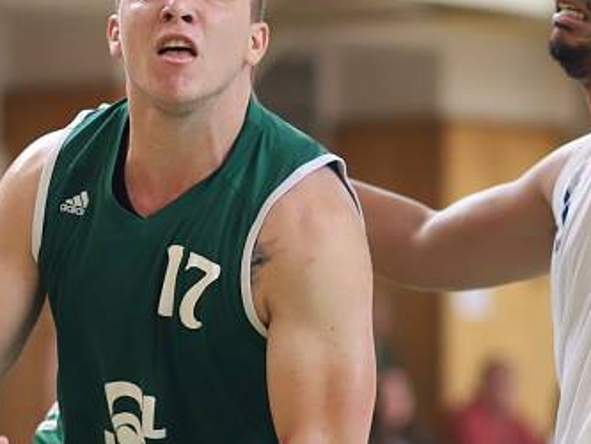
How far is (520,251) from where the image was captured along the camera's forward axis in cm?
428

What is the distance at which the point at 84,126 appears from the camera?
12.9 feet

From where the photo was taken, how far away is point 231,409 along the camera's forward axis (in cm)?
375

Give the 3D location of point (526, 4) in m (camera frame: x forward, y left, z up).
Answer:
(12.76, -1.20, 1.13)

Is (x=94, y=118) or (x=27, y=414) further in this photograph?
(x=27, y=414)

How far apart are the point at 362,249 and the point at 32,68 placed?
10561 mm

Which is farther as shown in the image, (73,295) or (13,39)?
(13,39)

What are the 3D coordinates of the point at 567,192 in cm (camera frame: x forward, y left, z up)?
(398, -44, 5)

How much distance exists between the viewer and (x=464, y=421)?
43.9 feet

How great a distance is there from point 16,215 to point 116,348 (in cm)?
29

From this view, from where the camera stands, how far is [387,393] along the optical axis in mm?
12636

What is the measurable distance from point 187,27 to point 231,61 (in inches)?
4.0

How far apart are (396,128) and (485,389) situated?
6.66 feet

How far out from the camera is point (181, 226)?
147 inches

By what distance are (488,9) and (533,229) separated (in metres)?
8.60

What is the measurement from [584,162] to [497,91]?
439 inches

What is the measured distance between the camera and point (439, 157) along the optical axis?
14.7 meters

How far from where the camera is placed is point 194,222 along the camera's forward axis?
12.3 feet

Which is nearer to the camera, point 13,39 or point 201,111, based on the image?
point 201,111

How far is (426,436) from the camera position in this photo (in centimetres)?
1320

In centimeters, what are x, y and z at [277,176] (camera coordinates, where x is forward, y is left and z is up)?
(374, 3, 7)
